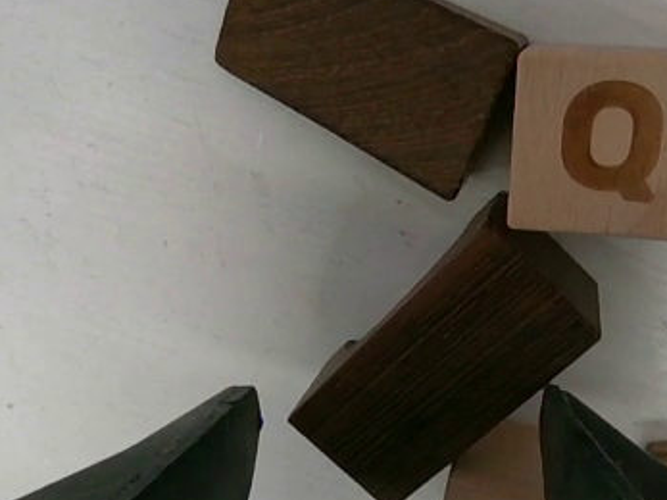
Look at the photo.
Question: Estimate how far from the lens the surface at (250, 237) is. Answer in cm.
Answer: 17.8

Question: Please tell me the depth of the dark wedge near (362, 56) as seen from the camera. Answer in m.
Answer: 0.143

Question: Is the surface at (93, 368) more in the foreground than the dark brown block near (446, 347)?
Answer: no

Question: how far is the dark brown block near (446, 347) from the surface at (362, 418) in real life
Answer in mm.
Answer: 24

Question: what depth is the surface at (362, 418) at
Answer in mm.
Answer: 149

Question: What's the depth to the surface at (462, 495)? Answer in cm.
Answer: 14.9

